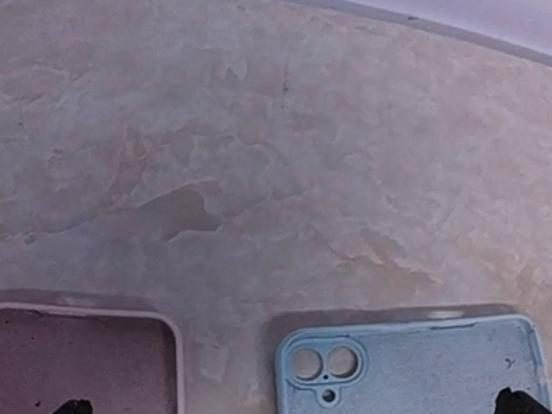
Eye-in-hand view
[request] Estimate the camera's range to the spot at x=431, y=70.
a. 6 inches b. 14 inches c. 30 inches
[reply] b
[request] ok so the spot at x=161, y=24 and the spot at x=28, y=183, which one is further away from the camera in this shot
a. the spot at x=161, y=24 b. the spot at x=28, y=183
[reply] a
[request] Estimate the real-world distance between the spot at x=403, y=395 and the spot at x=63, y=323.
a. 4 inches b. 11 inches c. 6 inches
[reply] c
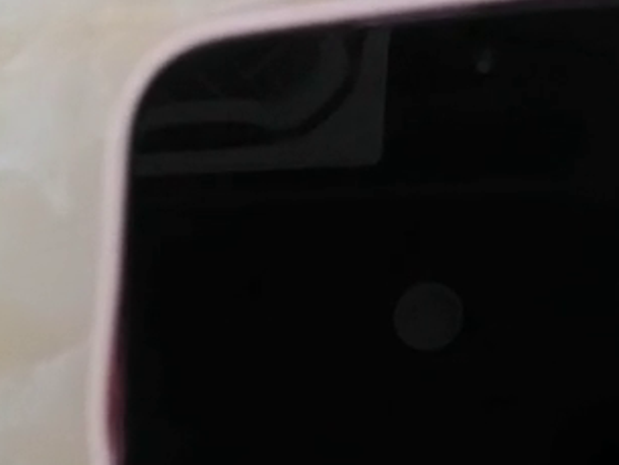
[request] Estimate the camera's range to the spot at x=502, y=323.
a. 4 inches b. 6 inches
[reply] a
[request] Estimate the real-world distance between the spot at x=490, y=360 and the spot at x=29, y=350.
a. 10 inches b. 2 inches c. 5 inches d. 19 inches
[reply] b
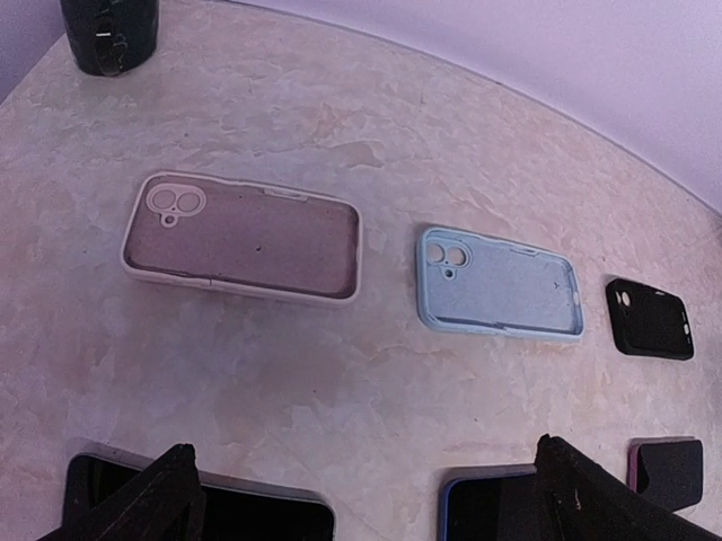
[request] Estimate the camera's range to the spot at x=307, y=388.
a. 4 inches b. 9 inches
[reply] b
[request] Estimate the real-world distance between the spot at x=262, y=195 and the spot at x=565, y=142.
a. 30 inches b. 62 inches c. 7 inches d. 15 inches
[reply] d
